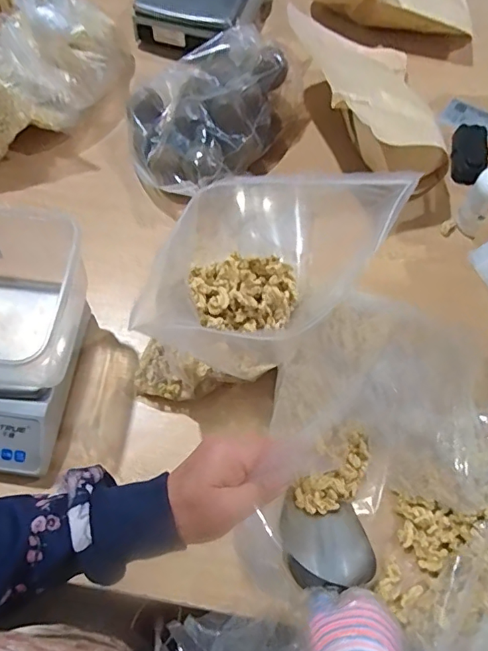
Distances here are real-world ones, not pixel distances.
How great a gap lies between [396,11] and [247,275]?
0.625 m

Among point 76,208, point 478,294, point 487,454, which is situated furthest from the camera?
point 76,208

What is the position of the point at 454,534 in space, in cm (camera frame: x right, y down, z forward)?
(24.1, 24.2, 53.6)

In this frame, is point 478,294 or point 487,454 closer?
point 487,454

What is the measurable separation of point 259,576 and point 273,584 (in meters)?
0.017

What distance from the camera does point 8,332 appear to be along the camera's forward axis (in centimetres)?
59.3

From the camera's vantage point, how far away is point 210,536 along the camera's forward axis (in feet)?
1.005

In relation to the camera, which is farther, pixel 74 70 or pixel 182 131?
pixel 74 70

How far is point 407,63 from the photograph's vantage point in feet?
3.026

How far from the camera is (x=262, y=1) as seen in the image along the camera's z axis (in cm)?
99.0

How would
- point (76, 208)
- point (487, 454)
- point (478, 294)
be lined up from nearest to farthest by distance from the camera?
1. point (487, 454)
2. point (478, 294)
3. point (76, 208)

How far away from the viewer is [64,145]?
83.8 centimetres

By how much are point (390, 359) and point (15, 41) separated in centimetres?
70.4

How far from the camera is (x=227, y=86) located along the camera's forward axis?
2.507 feet

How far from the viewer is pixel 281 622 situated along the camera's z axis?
47.0cm

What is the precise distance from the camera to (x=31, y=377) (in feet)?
1.804

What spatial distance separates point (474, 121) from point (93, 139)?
0.629 m

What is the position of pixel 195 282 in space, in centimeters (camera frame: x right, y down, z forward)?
(-5.7, -4.5, 56.3)

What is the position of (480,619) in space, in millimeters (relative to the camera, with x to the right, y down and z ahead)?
(245, 306, 472)

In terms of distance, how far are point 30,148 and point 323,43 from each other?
50.3 cm

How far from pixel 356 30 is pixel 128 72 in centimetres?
42.4

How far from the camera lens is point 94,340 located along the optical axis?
0.657 meters

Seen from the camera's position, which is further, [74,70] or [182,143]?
[74,70]
